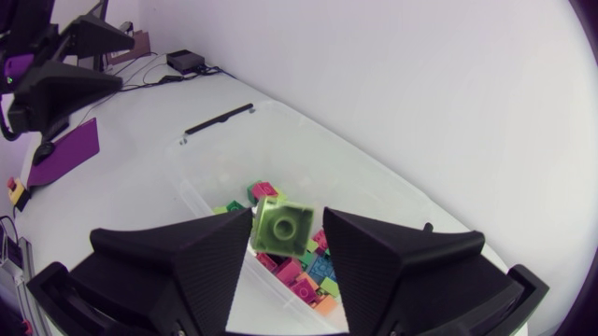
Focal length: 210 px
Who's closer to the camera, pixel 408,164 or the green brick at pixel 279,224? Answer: the green brick at pixel 279,224
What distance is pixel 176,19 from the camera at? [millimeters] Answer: 936 millimeters
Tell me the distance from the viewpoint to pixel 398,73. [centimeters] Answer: 39.4 centimeters
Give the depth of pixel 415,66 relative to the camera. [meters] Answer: 0.360 meters
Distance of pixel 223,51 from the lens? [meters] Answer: 0.775 meters
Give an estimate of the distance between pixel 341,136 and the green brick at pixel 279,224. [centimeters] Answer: 49.8 centimeters
